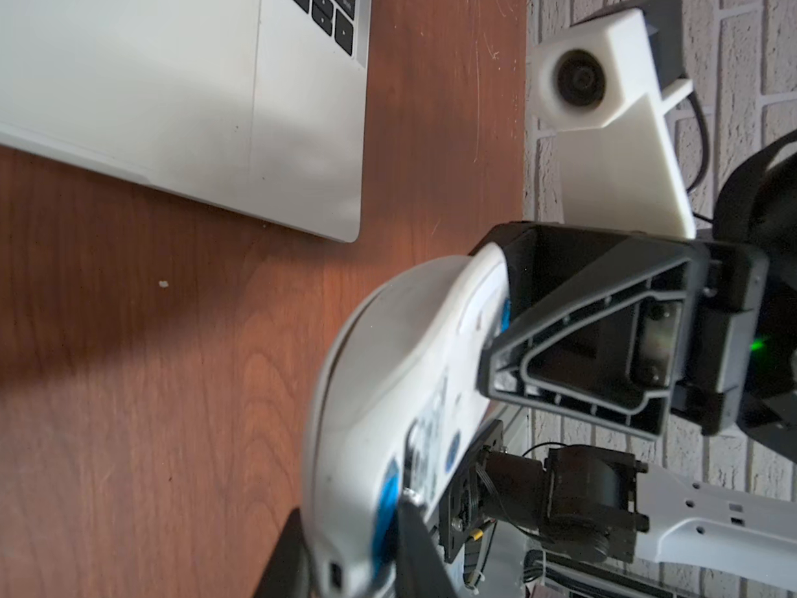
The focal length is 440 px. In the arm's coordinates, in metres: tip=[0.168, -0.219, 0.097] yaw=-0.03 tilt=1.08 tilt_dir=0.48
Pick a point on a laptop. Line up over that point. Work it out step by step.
Laptop: at (126, 23)
Where the gripper would land: (127, 437)
Gap right in the image ≈ -0.005 m
Gap up in the image ≈ 0.119 m
Image right, in the arm's axes = (cos(yaw), sin(yaw)) = (cos(-0.03), sin(-0.03)) = (1.000, -0.030)
Image up, in the arm's axes = (-sin(yaw), cos(yaw)) = (0.030, 1.000)
Move = gap right · image right + gap up · image up = -0.005 · (1.000, -0.030) + 0.119 · (0.030, 1.000) = (-0.001, 0.119) m
Target = tip + move = (0.168, -0.219) + (-0.001, 0.119) = (0.167, -0.100) m
Length of the move = √((-0.001)² + 0.119²) = 0.119 m
Lined up before moving (within 0.02 m)? 0.119 ≥ 0.02, so no
